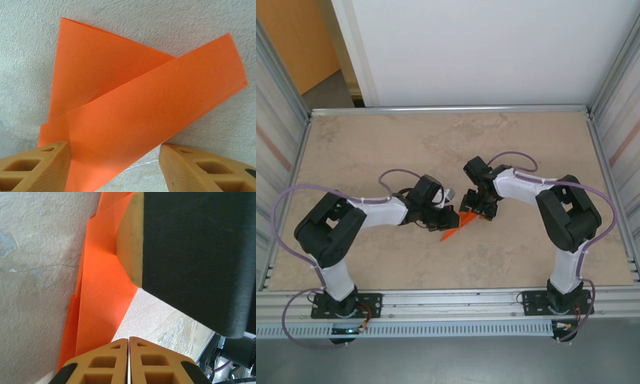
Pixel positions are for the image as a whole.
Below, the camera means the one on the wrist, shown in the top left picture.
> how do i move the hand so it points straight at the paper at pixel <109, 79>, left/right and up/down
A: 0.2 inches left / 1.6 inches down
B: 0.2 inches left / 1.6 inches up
B
